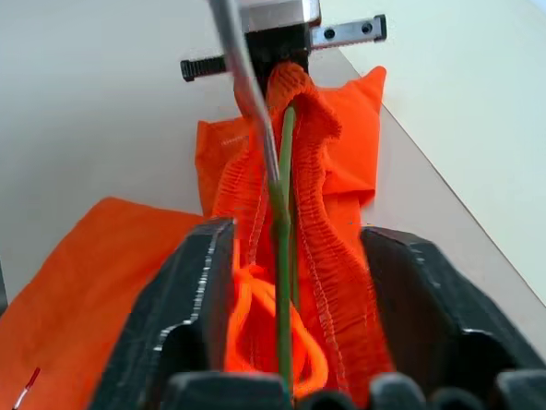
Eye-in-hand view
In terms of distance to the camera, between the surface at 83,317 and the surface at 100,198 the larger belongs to the surface at 100,198.
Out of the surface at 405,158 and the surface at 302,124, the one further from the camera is the surface at 405,158.
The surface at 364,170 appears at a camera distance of 0.33 m.
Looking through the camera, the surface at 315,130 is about 0.19 m away.
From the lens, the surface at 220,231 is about 0.08 m away.
